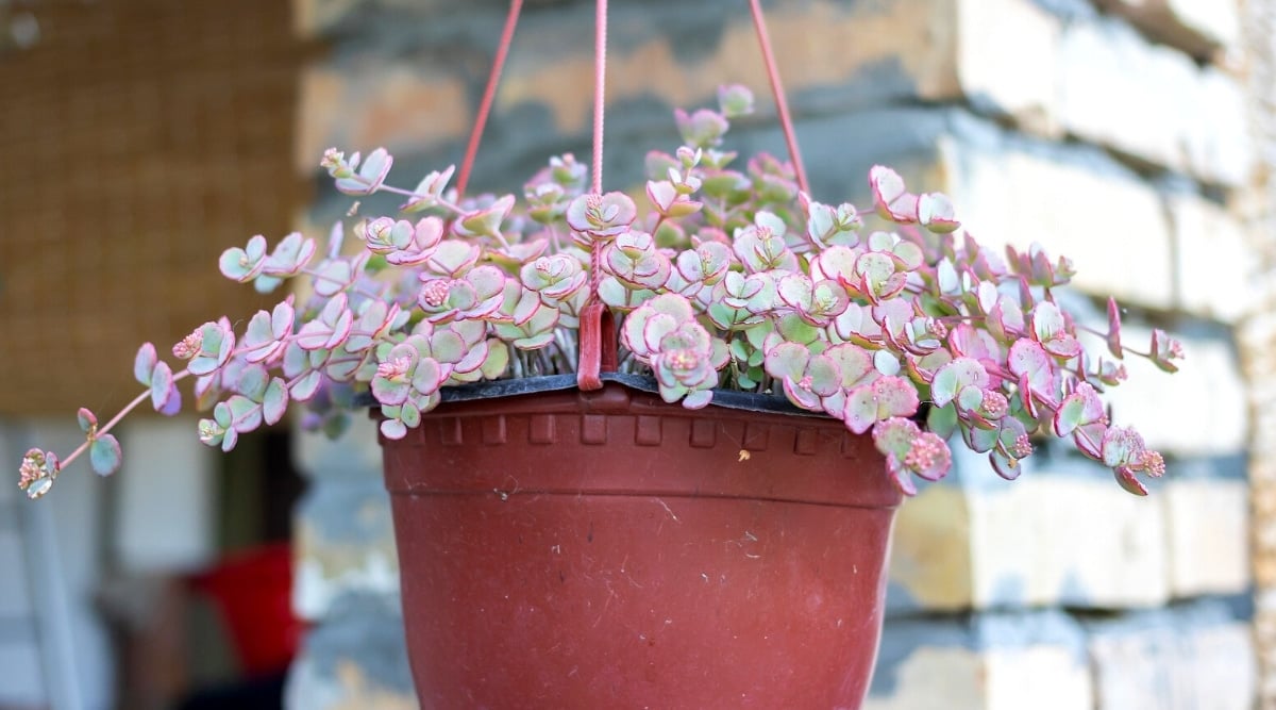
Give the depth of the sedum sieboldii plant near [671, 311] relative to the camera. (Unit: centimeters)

around 69.0 centimeters

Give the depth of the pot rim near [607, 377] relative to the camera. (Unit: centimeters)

around 69.9 centimeters

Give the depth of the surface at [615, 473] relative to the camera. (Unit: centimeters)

around 71.6 centimeters

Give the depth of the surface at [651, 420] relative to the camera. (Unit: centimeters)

around 71.5 centimeters

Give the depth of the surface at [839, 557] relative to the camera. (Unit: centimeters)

around 74.9 centimeters

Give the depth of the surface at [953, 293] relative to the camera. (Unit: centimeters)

around 76.6 centimeters

